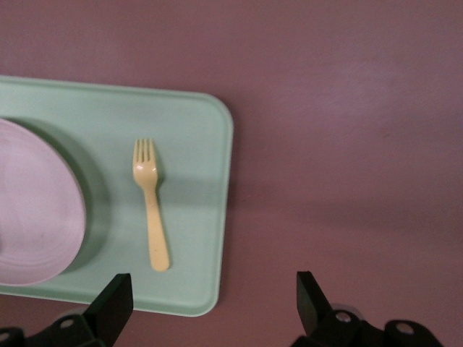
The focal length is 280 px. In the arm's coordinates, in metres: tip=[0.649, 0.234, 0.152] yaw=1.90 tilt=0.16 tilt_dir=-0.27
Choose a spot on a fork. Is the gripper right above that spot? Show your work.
Fork: pixel (145, 171)
Going straight down, the gripper lands at: (234, 195)
Gap right in the image ~ -0.096 m
Gap up in the image ~ 0.028 m
Image right, in the arm's axes = (cos(yaw), sin(yaw)) = (cos(1.90), sin(1.90)) = (-0.323, 0.946)
Image up, in the arm's axes = (-sin(yaw), cos(yaw)) = (-0.946, -0.323)
Move = gap right * image right + gap up * image up = -0.096 * (-0.323, 0.946) + 0.028 * (-0.946, -0.323) = (0.005, -0.100) m
New position = tip + move = (0.649, 0.234) + (0.005, -0.100) = (0.654, 0.134) m
Length of the move = sqrt(0.005**2 + (-0.100)**2) = 0.100 m
Lined up (within 0.02 m)? 0.100 >= 0.02, so no
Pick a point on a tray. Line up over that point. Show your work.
Tray: pixel (92, 123)
Going straight down, the gripper lands at: (234, 195)
Gap right in the image ~ -0.151 m
Gap up in the image ~ 0.080 m
Image right, in the arm's axes = (cos(yaw), sin(yaw)) = (cos(1.90), sin(1.90)) = (-0.323, 0.946)
Image up, in the arm's axes = (-sin(yaw), cos(yaw)) = (-0.946, -0.323)
Move = gap right * image right + gap up * image up = -0.151 * (-0.323, 0.946) + 0.080 * (-0.946, -0.323) = (-0.027, -0.169) m
New position = tip + move = (0.649, 0.234) + (-0.027, -0.169) = (0.622, 0.065) m
Length of the move = sqrt((-0.027)**2 + (-0.169)**2) = 0.171 m
Already lined up (within 0.02 m)? 0.171 >= 0.02, so no
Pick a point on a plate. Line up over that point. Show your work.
Plate: pixel (42, 207)
Going straight down, the gripper lands at: (234, 195)
Gap right in the image ~ -0.226 m
Gap up in the image ~ -0.017 m
Image right, in the arm's axes = (cos(yaw), sin(yaw)) = (cos(1.90), sin(1.90)) = (-0.323, 0.946)
Image up, in the arm's axes = (-sin(yaw), cos(yaw)) = (-0.946, -0.323)
Move = gap right * image right + gap up * image up = -0.226 * (-0.323, 0.946) + (-0.017) * (-0.946, -0.323) = (0.089, -0.208) m
New position = tip + move = (0.649, 0.234) + (0.089, -0.208) = (0.738, 0.026) m
Length of the move = sqrt(0.089**2 + (-0.208)**2) = 0.226 m
Already lined up (within 0.02 m)? 0.226 >= 0.02, so no
